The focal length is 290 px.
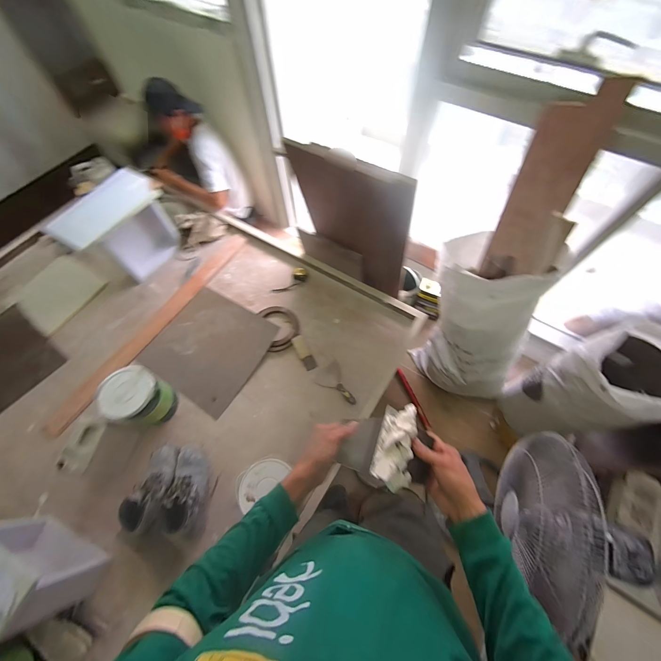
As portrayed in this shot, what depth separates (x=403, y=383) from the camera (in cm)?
153.6

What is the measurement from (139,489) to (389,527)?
2.661ft

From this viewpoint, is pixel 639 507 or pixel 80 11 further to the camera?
pixel 80 11

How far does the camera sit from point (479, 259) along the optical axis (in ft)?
3.878

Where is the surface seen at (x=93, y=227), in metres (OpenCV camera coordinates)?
(-1.210, -0.529, 1.474)

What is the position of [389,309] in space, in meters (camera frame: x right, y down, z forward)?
(0.278, -0.099, 1.356)

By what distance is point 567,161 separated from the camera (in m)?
0.881

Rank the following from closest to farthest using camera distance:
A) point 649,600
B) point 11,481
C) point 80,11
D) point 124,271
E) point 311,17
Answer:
point 649,600 → point 11,481 → point 124,271 → point 80,11 → point 311,17

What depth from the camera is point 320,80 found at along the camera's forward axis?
2.208 m

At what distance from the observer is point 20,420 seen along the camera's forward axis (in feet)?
3.844

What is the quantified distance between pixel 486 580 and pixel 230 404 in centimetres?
101.3

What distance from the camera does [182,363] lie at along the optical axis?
122.8 centimetres

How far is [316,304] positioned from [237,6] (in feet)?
3.995

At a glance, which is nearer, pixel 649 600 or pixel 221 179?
pixel 649 600

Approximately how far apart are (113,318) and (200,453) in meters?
0.824

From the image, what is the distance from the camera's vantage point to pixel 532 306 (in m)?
1.057

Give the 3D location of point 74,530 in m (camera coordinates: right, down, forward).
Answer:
(-0.925, 0.723, 1.040)

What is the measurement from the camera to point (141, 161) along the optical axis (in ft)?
7.190

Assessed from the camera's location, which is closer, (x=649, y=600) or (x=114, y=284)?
(x=649, y=600)

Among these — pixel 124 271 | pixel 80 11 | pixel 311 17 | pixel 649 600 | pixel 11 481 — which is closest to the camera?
pixel 649 600

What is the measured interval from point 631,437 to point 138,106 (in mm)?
3407

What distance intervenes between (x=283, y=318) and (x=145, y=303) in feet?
2.278

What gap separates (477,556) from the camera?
39.2cm
